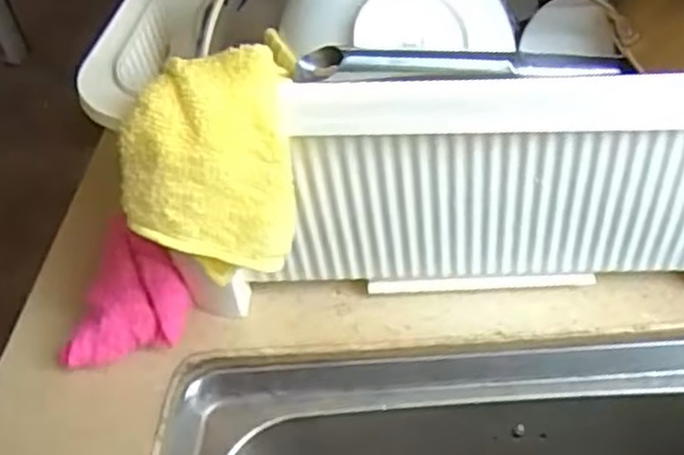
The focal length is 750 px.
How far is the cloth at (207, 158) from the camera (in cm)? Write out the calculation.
Endpoints: (222, 51), (220, 284)
Real size ≈ 12.0 cm
Size in pixels = √((222 − 220)² + (284 − 51)²) = 233 px
Distance from the camera = focal length × real size / size in pixels = 750 × 12.0 / 233 = 38.6 cm
